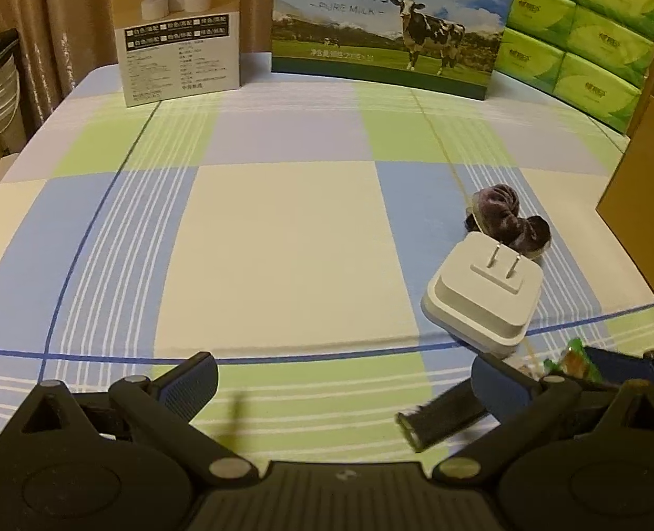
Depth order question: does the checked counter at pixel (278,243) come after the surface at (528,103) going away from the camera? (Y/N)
N
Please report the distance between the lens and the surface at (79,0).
86.4 centimeters
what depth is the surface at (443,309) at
20.5 centimeters
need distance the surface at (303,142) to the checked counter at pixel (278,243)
12.3 centimeters
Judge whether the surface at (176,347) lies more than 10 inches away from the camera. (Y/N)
N
